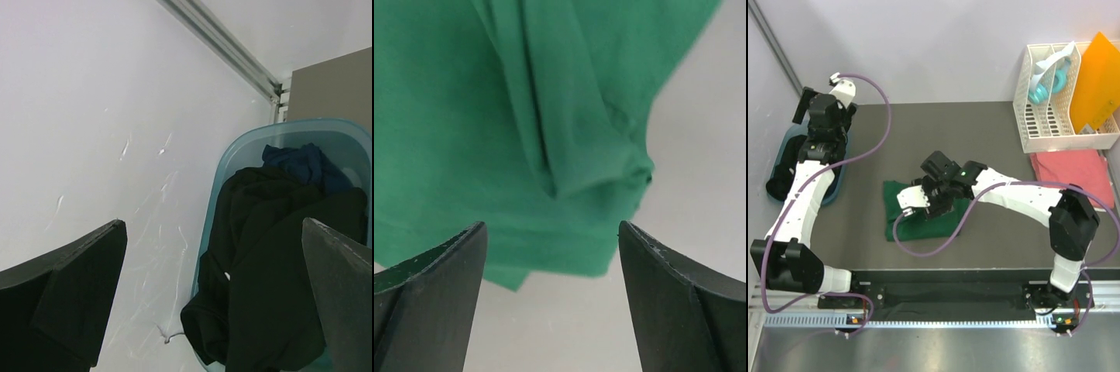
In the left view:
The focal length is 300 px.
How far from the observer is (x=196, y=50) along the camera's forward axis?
48.1 centimetres

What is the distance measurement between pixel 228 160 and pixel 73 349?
0.42 m

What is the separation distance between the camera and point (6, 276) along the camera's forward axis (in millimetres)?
84

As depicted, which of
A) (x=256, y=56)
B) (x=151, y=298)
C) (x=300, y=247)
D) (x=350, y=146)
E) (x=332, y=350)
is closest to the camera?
(x=332, y=350)

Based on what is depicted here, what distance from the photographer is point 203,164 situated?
0.49 meters

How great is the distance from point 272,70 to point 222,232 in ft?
1.10

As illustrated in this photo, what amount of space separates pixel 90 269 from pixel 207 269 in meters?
0.36

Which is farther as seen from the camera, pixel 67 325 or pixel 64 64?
pixel 64 64

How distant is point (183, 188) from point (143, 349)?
0.745ft

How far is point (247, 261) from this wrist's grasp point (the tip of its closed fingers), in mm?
234

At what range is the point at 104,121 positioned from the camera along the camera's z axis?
14.81 inches

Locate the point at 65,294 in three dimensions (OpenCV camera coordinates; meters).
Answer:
(-0.036, 0.032, 0.093)

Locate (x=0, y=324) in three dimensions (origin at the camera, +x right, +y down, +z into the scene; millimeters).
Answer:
(-39, 29, 66)

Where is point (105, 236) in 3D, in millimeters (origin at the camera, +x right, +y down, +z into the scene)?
(-32, 21, 125)

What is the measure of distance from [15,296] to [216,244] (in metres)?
0.38

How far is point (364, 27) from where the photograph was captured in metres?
0.42

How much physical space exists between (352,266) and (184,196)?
0.38 metres

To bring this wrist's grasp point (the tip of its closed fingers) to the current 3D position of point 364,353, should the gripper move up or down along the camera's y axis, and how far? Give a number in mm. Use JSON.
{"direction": "down", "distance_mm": 29}

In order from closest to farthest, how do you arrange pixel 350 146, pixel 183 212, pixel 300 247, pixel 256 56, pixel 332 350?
pixel 332 350 < pixel 300 247 < pixel 350 146 < pixel 183 212 < pixel 256 56

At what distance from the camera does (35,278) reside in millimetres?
80

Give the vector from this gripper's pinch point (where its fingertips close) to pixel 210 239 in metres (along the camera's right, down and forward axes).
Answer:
(0.024, 0.062, 0.310)

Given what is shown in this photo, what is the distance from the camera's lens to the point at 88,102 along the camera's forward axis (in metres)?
0.36

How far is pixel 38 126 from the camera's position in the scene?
32.7 centimetres

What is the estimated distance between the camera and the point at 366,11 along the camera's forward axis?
397 millimetres

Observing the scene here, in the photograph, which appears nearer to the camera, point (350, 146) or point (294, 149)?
point (350, 146)

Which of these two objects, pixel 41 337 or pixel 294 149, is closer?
pixel 41 337

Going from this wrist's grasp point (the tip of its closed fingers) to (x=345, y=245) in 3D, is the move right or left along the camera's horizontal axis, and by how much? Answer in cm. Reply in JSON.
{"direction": "right", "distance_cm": 4.1}
